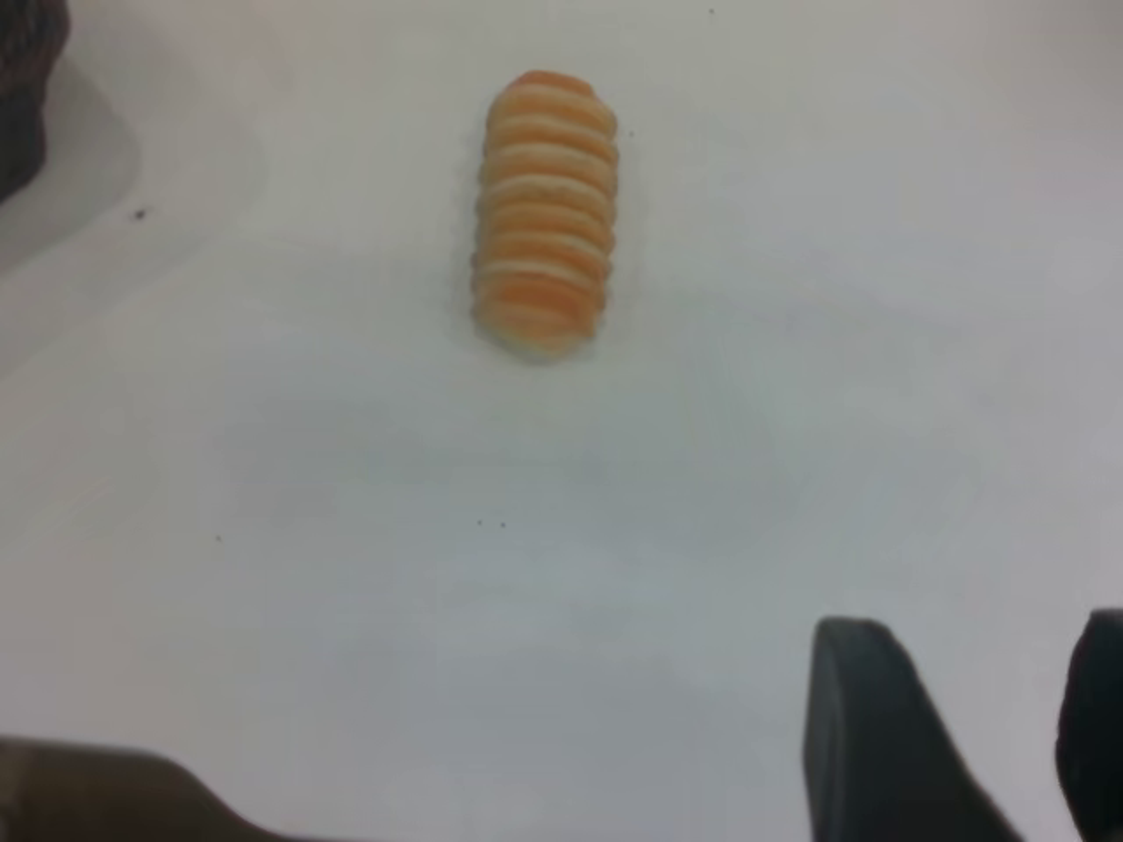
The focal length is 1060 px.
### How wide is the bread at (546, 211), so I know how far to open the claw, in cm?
About 6.1 centimetres, judging by the image.

